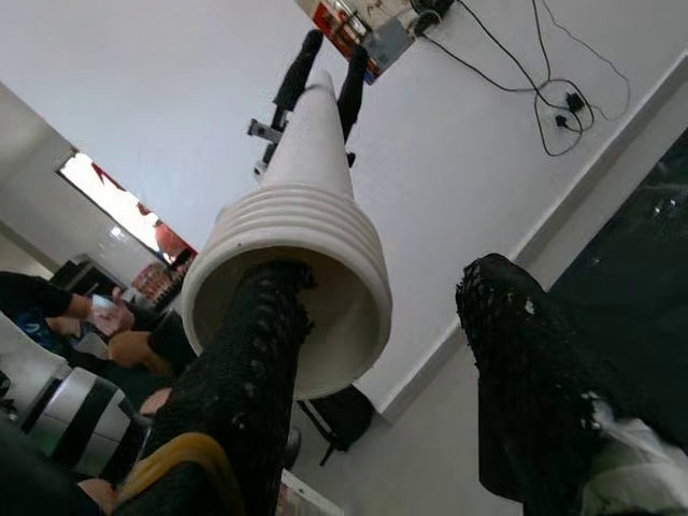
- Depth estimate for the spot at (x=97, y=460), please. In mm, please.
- ~308 mm.
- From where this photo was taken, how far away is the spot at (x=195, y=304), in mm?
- ~95 mm.
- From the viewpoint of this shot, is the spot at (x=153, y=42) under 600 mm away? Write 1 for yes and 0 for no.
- 0
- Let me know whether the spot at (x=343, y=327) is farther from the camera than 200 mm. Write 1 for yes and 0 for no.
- 0
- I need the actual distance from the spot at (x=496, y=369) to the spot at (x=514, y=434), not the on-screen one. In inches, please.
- ~0.5 in.
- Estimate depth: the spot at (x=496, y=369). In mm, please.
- ~79 mm.
